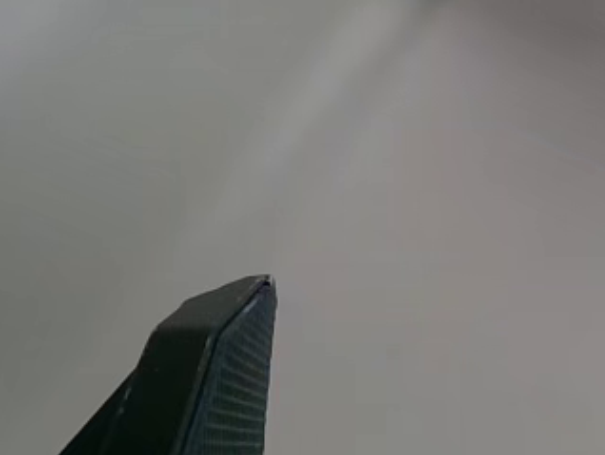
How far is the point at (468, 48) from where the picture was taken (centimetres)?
23.4 centimetres.

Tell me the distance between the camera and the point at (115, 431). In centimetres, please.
6.8 centimetres.

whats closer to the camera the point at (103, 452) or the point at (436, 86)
The point at (103, 452).

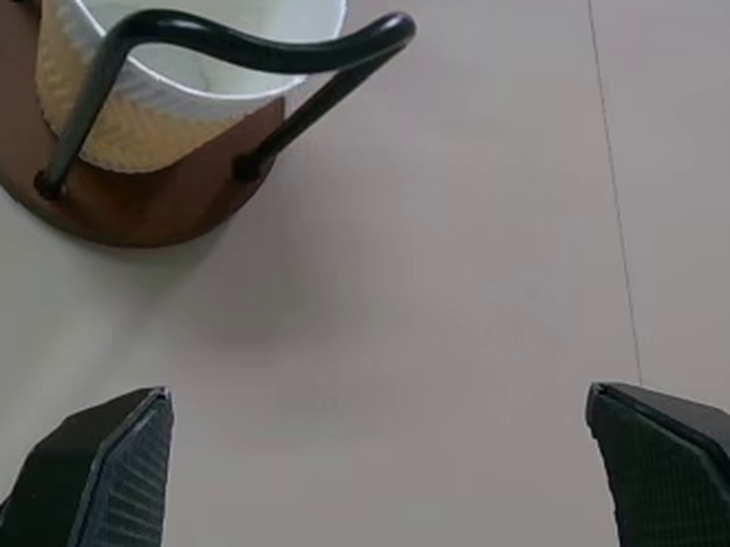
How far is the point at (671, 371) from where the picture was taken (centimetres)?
38.8 centimetres.

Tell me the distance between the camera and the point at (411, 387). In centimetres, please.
31.5 centimetres.

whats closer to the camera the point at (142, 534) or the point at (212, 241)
The point at (142, 534).

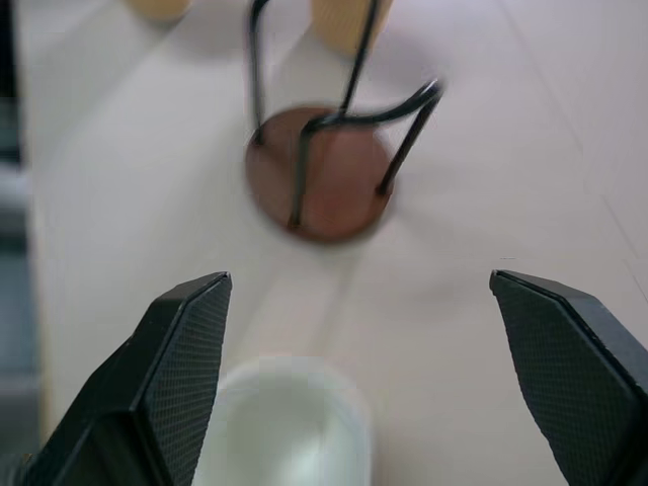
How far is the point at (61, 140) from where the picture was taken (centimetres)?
26.4 centimetres.

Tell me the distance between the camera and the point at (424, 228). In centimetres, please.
27.2 centimetres.

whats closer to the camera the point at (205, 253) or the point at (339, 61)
The point at (205, 253).

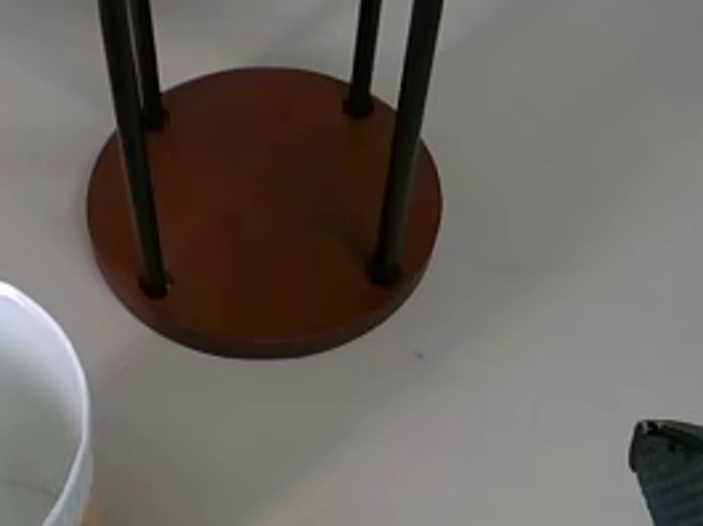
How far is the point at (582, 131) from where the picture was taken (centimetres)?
33.9 centimetres.

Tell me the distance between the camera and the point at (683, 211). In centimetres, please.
32.5 centimetres.

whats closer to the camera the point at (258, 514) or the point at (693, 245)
The point at (258, 514).

